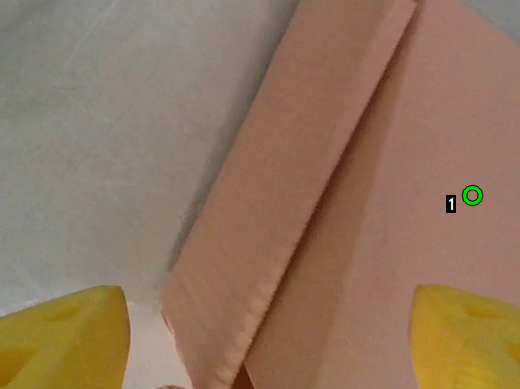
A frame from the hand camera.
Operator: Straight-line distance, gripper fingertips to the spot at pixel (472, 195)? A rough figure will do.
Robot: about 5 cm
